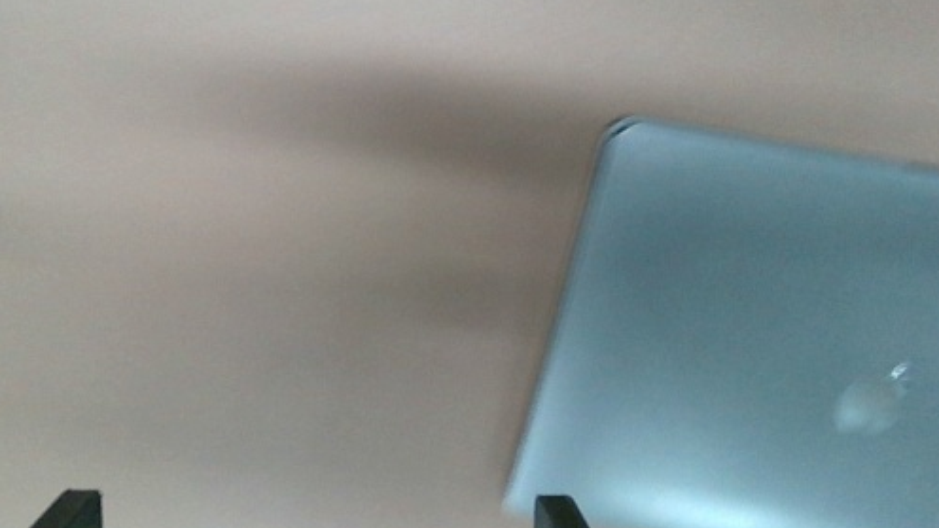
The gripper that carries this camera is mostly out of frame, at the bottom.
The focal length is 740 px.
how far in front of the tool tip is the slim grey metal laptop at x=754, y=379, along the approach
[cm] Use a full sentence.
The forward offset of the slim grey metal laptop at x=754, y=379 from the gripper's fingertips along the approach axis is 17.8 cm.
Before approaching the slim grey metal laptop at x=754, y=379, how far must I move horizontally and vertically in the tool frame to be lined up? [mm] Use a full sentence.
The in-plane displacement from the gripper axis to the slim grey metal laptop at x=754, y=379 amounts to 192 mm to the right and 23 mm down.
